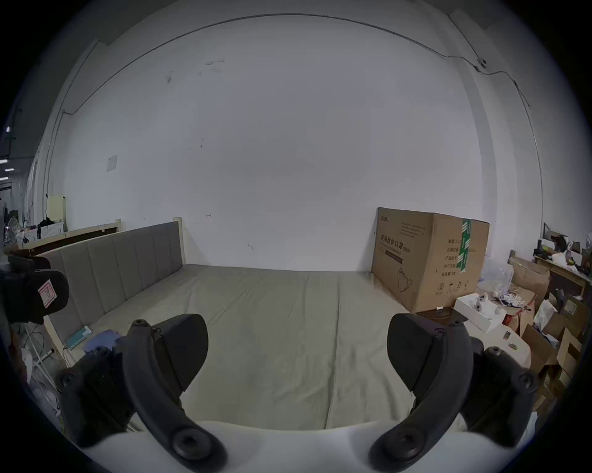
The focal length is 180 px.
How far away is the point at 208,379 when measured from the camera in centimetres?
34.7

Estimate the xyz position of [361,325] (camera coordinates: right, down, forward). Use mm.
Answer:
(275, 370, 641)

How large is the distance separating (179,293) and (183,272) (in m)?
0.33

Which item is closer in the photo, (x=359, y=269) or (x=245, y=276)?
(x=245, y=276)

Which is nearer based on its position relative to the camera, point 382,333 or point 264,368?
point 264,368

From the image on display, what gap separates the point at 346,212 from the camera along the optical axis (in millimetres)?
1206

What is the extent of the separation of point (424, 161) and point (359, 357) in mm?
1453

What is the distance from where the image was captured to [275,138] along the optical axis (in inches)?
43.62

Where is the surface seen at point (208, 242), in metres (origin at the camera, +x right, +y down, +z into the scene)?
(-0.673, 0.046, 1.243)

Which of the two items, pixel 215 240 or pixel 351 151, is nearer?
pixel 351 151

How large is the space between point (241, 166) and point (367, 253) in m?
1.14

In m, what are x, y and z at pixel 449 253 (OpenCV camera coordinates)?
(0.740, 0.082, 0.629)

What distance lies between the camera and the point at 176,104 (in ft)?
3.35

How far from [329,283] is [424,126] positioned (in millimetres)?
1513

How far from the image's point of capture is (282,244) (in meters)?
1.25

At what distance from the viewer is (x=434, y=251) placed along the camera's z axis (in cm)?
63.2

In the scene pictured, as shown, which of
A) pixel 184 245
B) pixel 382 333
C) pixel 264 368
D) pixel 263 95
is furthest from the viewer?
pixel 184 245

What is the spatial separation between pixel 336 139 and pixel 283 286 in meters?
1.05

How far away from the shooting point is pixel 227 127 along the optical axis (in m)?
1.09

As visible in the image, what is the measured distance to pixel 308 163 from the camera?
1142 mm

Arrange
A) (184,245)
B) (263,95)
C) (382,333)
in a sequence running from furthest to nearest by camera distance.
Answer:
(184,245) > (263,95) > (382,333)

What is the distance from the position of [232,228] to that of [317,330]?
92.0cm

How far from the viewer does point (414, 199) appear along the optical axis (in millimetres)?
1154
